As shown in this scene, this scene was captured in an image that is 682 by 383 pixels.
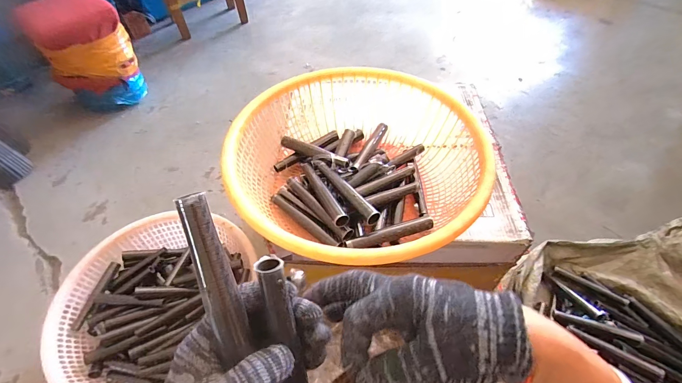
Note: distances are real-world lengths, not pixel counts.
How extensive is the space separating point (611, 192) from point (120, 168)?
154.1 cm

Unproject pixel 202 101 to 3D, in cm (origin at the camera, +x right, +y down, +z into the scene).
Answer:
(-51.2, -33.2, 119.0)

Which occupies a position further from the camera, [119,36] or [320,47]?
[320,47]

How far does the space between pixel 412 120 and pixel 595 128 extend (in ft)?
2.822

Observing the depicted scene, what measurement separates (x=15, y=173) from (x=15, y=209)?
14.5 cm

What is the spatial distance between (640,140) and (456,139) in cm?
83.4

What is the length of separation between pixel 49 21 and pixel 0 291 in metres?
0.759

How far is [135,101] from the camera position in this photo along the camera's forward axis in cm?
119.2

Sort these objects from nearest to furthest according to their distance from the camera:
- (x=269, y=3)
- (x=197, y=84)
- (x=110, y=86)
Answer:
1. (x=110, y=86)
2. (x=197, y=84)
3. (x=269, y=3)

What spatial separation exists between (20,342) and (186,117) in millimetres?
759

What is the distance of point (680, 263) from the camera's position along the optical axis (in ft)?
2.510

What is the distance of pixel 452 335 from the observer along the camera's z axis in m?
0.202

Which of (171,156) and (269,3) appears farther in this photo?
(269,3)

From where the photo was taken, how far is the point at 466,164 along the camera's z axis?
1.758 ft

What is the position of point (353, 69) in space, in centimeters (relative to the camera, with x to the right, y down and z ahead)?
(2.5, -23.5, 62.1)

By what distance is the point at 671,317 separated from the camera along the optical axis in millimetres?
697

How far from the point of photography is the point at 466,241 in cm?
53.0

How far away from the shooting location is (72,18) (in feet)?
3.121

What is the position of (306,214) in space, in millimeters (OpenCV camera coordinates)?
(-58, 39, 538)

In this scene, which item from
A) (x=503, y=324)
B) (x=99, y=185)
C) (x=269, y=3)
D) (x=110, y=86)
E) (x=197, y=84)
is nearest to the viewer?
(x=503, y=324)

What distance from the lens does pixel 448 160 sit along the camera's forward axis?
0.578 meters

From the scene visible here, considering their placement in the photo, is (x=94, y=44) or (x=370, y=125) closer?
(x=370, y=125)

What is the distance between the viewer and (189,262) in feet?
2.615
